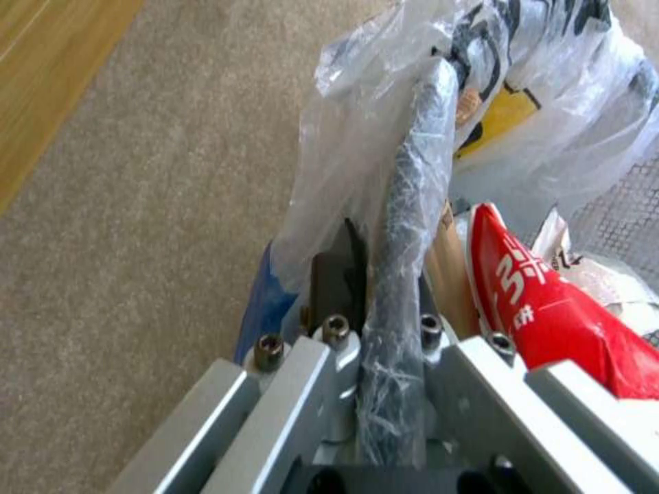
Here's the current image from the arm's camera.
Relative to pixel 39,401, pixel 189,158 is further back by eleven centimetres.
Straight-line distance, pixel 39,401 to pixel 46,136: twenty-one centimetres.
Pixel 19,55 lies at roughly thirty-one centimetres from the camera.
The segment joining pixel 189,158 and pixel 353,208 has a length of thirty-three centimetres.
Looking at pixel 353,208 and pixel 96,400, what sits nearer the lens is pixel 353,208.
